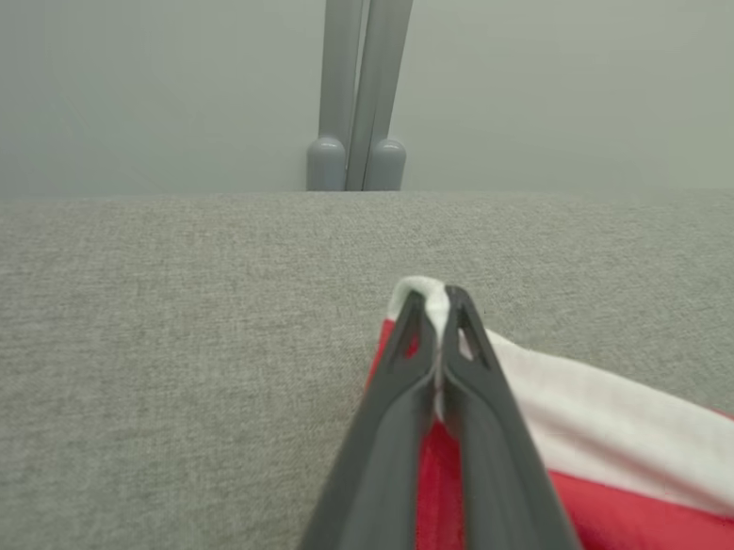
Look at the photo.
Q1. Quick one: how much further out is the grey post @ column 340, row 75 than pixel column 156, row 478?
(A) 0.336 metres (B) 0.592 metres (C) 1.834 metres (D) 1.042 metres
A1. A

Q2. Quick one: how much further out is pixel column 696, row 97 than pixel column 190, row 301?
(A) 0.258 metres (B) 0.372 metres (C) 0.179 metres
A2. B

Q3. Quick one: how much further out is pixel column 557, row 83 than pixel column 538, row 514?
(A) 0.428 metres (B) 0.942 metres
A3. A

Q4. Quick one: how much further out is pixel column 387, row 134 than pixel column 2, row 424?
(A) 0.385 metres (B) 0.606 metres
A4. A

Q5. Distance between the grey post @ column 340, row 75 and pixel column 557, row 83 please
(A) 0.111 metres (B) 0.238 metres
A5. B

